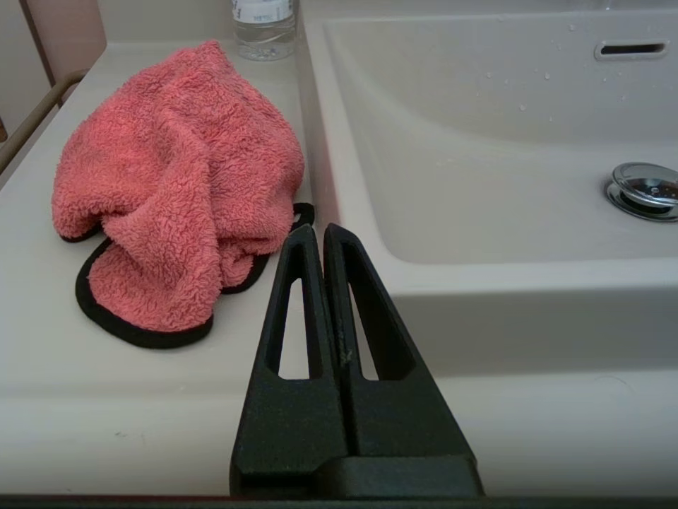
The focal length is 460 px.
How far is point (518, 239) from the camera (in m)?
0.364
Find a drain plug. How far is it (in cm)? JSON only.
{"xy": [650, 189], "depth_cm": 39.7}
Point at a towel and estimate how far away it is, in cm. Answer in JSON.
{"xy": [179, 174], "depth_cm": 21.2}
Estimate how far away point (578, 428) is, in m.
0.186
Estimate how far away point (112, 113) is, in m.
0.252
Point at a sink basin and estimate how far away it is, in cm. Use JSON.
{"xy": [477, 119], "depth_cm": 46.4}
